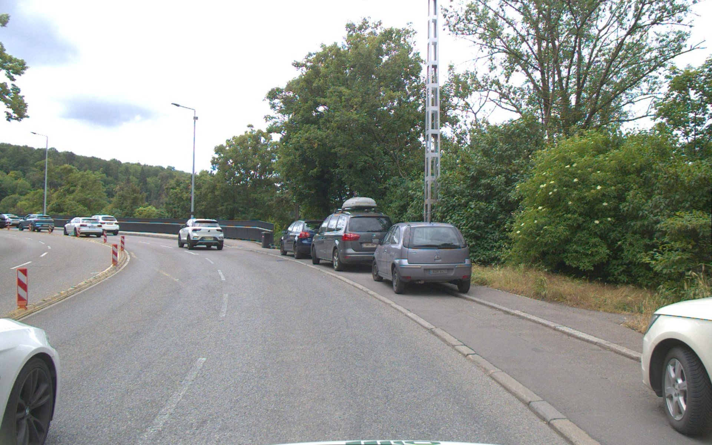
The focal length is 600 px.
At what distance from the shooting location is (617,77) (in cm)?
2402

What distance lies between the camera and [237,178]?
164ft

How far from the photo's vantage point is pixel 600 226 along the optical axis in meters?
12.1

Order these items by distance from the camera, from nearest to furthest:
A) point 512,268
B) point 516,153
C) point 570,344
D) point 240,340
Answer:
point 570,344
point 240,340
point 512,268
point 516,153

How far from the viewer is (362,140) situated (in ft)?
67.7

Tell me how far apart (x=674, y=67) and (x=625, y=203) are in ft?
20.7

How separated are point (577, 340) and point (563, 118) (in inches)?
533

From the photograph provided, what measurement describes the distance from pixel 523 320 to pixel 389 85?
553 inches

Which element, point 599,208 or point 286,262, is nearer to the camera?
point 599,208

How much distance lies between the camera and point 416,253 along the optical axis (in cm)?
1218

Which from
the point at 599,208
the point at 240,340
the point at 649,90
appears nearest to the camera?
the point at 240,340

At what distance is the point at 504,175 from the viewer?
15118 millimetres

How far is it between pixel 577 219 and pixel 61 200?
8007 cm

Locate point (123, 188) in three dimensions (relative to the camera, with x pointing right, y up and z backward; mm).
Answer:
(-26908, 3289, -67696)

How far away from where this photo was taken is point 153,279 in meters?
15.7

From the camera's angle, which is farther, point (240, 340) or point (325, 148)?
point (325, 148)

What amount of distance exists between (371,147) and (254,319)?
1273 centimetres

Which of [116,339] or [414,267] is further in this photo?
[414,267]

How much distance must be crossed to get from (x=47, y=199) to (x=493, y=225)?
6844 centimetres

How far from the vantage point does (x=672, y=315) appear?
14.7 feet

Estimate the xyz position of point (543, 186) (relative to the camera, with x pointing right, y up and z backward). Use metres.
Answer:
(3.85, 0.66, -12.66)

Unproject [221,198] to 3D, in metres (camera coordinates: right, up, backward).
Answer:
(-13.22, 1.80, -56.38)

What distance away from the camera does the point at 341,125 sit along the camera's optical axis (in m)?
20.7
